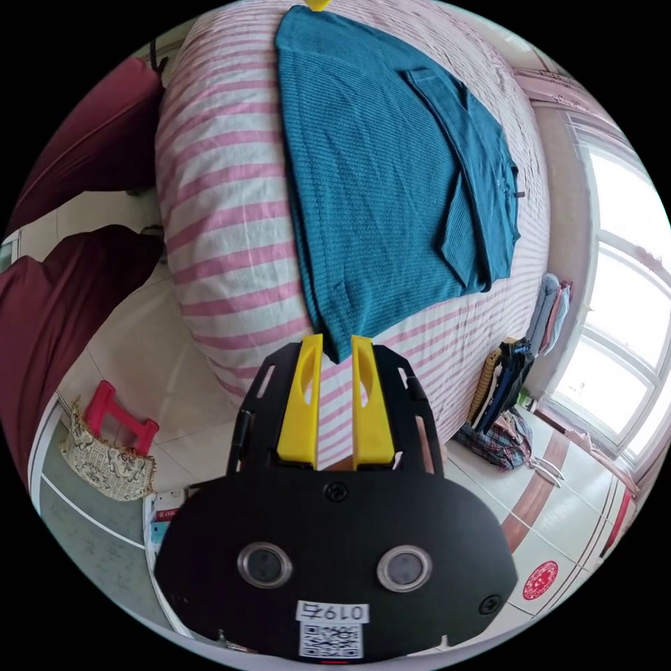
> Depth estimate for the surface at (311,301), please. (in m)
0.179 m
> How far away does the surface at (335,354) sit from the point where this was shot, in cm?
20.7 cm
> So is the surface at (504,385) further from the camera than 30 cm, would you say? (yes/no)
yes
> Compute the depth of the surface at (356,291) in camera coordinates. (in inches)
8.0 in
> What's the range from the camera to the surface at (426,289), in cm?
26.0 cm
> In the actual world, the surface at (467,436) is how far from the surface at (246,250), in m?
1.693 m
